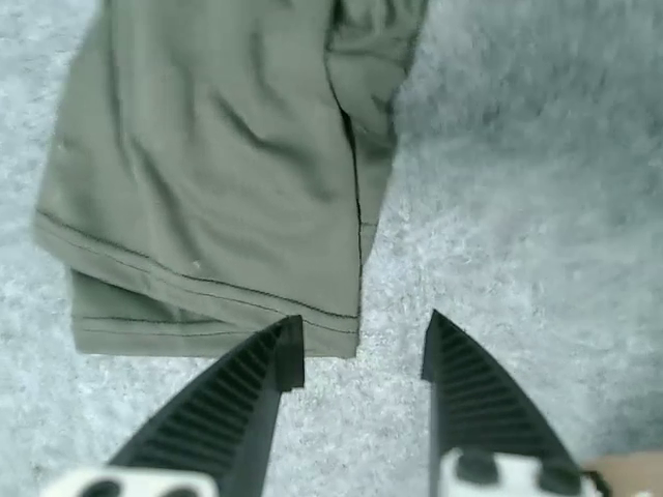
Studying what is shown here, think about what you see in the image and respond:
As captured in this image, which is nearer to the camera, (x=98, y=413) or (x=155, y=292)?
(x=155, y=292)

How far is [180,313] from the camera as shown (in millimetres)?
224

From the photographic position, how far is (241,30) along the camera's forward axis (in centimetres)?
18.3

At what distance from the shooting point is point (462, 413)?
3.55 inches

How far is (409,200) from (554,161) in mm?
58

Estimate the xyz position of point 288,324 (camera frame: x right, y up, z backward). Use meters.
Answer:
(-0.012, -0.021, -0.128)

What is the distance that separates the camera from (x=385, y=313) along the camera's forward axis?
0.687 feet

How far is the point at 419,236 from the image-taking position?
0.657 feet

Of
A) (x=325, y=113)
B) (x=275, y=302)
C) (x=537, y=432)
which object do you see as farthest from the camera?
(x=275, y=302)

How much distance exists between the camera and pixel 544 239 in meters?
0.191

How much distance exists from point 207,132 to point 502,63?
122 mm

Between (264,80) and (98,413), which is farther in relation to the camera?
(98,413)

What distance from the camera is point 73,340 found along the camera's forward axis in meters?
0.244

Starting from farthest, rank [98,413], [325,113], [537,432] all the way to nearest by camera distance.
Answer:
[98,413] > [325,113] > [537,432]

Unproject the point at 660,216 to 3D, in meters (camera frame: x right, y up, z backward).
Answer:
(0.128, 0.013, -0.182)

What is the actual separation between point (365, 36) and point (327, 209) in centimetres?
6.7

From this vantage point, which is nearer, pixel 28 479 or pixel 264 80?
pixel 264 80

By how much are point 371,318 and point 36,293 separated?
0.173 metres

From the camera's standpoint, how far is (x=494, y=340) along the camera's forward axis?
0.662 feet

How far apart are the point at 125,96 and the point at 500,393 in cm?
18.7

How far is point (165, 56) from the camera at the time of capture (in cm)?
18.9

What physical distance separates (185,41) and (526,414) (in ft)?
0.581

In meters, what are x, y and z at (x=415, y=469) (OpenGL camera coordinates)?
(0.040, -0.104, -0.222)
